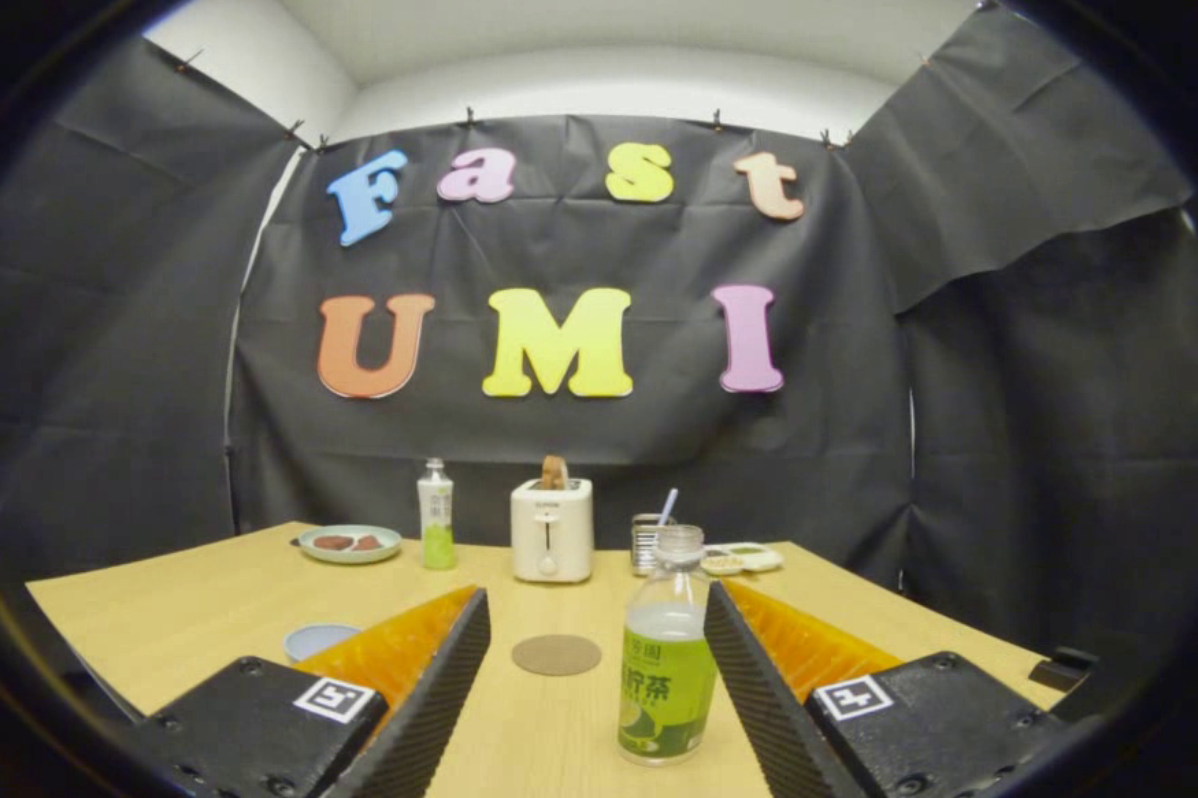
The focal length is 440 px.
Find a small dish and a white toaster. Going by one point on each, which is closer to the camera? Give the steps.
Small dish: pixel (355, 531), depth ≈ 78.6 cm
White toaster: pixel (551, 511), depth ≈ 64.6 cm
Compare the depths: 64.6 < 78.6
Closer: white toaster
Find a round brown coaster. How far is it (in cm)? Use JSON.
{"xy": [556, 654], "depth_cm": 38.8}
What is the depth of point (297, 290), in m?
0.990
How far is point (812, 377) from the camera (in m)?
0.942
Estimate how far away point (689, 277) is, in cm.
100.1
